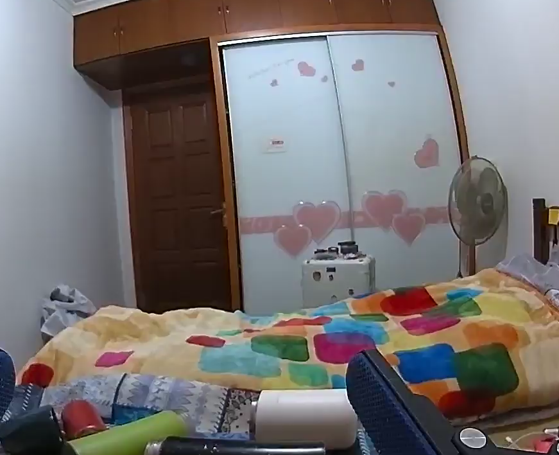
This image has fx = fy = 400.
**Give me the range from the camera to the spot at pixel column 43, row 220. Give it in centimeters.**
194.8 centimeters

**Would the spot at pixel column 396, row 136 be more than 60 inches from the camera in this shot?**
yep

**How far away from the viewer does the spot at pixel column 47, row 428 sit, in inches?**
16.2 inches

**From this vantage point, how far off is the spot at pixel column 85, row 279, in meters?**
2.388 meters

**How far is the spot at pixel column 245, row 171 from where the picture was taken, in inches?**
94.6 inches

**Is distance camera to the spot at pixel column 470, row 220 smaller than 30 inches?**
nope

